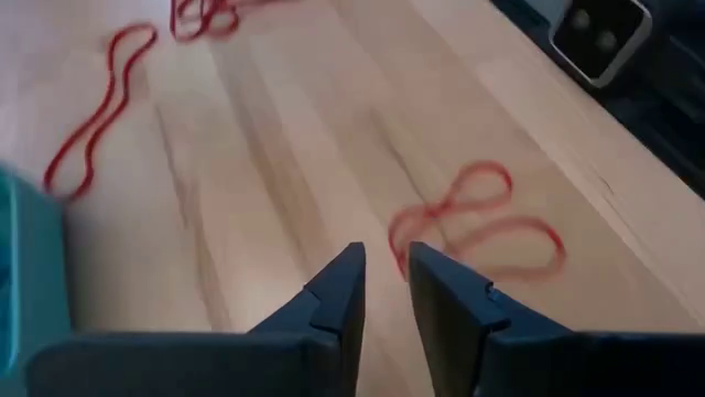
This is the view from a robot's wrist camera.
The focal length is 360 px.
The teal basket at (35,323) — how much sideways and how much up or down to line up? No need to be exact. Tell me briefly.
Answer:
0.14 metres to the left and 0.04 metres down, then it's aligned.
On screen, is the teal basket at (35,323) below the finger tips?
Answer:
Yes.
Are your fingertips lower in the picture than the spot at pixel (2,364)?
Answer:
No.
